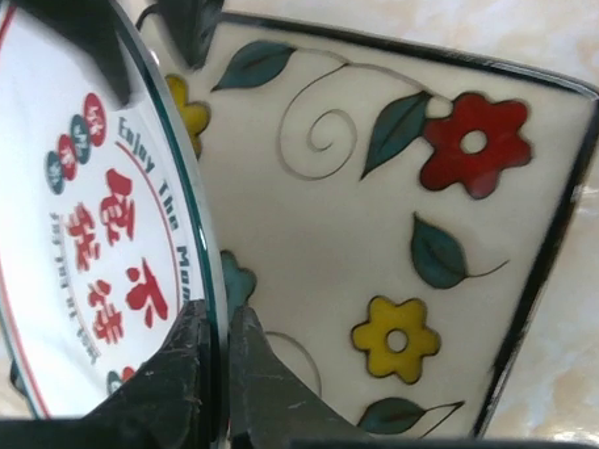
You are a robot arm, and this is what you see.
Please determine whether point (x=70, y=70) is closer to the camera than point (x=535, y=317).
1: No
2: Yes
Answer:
2
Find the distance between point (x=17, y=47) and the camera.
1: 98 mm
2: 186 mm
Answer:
2
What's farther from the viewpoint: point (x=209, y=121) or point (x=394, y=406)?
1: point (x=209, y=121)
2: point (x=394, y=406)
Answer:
1
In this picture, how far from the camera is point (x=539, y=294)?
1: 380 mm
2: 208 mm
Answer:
2
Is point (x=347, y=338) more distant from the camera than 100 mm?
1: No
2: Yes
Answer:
2
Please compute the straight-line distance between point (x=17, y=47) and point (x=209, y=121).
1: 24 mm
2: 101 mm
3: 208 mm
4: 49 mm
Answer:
2
